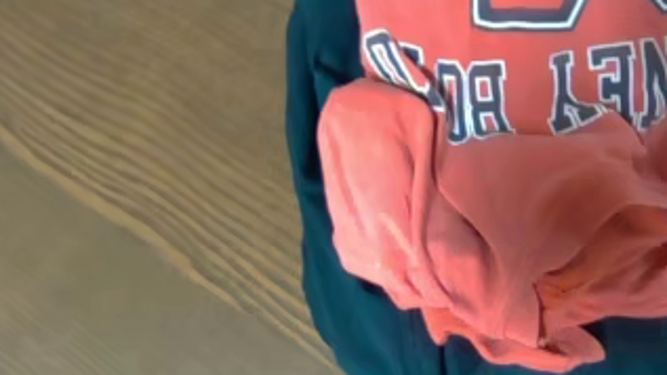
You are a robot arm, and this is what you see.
[INFO] point x=644, y=5 depth value: 32.4 centimeters
[INFO] point x=577, y=49 depth value: 32.3 centimeters
[INFO] point x=602, y=205 depth value: 28.4 centimeters
